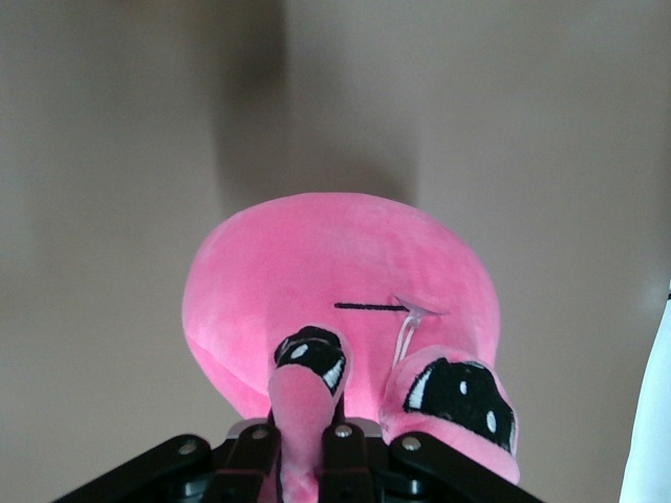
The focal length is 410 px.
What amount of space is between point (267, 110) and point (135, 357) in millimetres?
327

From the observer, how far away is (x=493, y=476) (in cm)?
9.6

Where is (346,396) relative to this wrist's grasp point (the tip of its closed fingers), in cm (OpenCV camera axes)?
(1.4, -0.1, 0.2)

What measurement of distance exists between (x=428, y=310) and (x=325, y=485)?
109mm

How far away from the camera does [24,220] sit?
1.441 feet

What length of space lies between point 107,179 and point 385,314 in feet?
1.247

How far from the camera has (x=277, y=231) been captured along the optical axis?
230 mm

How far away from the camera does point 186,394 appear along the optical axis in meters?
0.495

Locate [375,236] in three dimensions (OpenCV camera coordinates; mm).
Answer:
(20, -9, 216)

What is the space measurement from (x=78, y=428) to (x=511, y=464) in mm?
556

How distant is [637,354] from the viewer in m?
0.487

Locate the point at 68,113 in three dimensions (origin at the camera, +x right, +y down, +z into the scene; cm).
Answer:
(-27.7, -14.4, 41.3)

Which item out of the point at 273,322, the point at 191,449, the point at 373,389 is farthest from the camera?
the point at 273,322

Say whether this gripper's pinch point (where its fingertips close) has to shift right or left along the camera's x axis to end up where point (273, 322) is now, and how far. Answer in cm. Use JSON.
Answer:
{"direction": "left", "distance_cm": 1.9}

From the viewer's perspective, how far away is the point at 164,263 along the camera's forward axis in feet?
1.488

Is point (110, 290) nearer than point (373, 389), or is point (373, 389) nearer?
point (373, 389)

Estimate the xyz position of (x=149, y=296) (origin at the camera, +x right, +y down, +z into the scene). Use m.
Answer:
(-0.216, 0.049, 0.463)

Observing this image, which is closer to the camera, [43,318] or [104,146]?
[104,146]

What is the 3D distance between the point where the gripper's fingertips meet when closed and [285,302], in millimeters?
48

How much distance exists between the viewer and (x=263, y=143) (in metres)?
0.423

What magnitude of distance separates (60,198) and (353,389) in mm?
422

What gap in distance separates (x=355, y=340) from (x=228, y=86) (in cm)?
33.4

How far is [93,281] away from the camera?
0.458 meters

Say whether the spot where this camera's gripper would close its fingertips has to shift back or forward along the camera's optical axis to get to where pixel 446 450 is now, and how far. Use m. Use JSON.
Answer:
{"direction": "back", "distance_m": 0.057}

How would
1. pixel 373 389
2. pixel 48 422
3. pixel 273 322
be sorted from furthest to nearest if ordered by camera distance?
1. pixel 48 422
2. pixel 273 322
3. pixel 373 389

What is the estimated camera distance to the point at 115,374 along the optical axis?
487 mm
